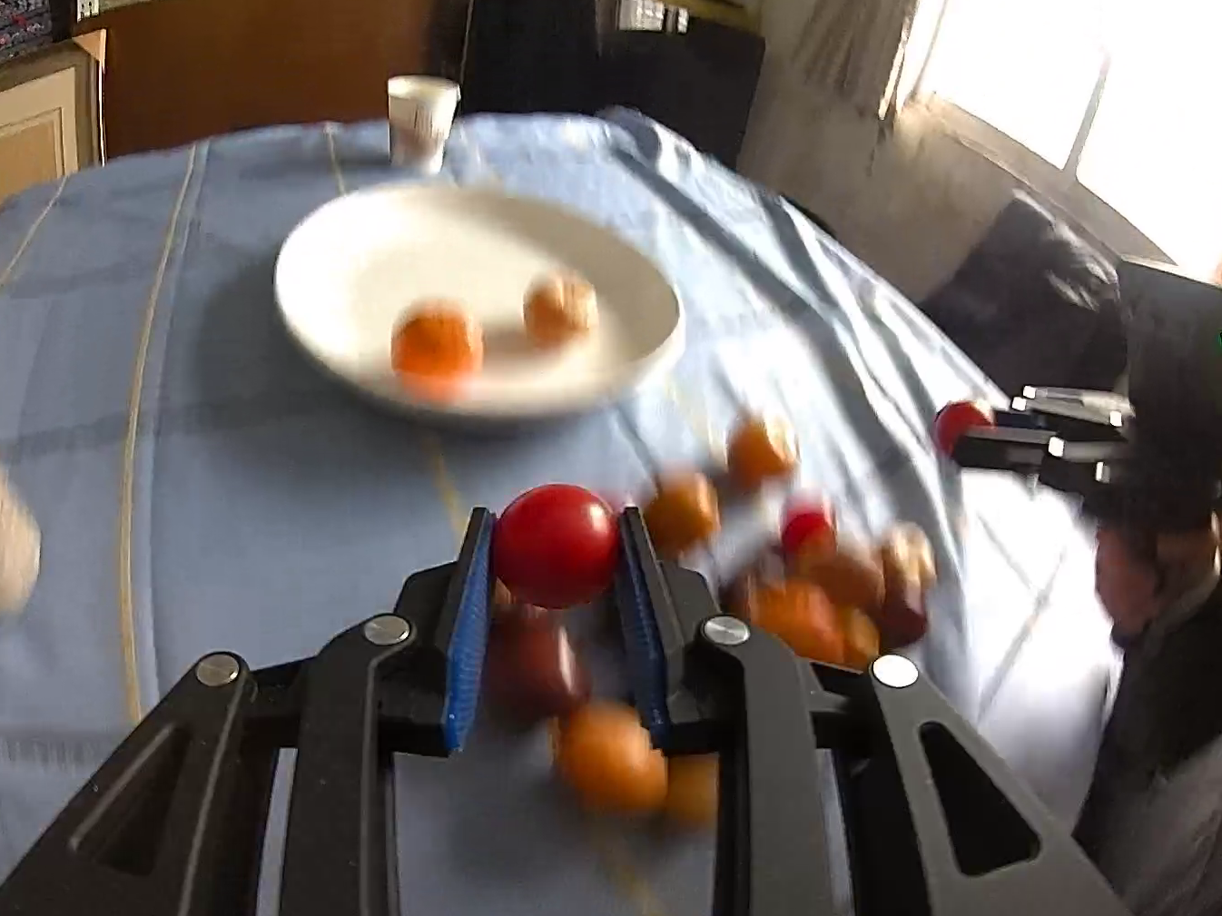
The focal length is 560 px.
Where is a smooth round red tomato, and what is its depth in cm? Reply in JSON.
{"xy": [556, 545], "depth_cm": 10.5}
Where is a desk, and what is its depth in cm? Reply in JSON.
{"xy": [218, 517], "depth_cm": 21.4}
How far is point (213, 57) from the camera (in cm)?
90.5
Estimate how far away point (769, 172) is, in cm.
166.6
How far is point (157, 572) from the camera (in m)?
0.185
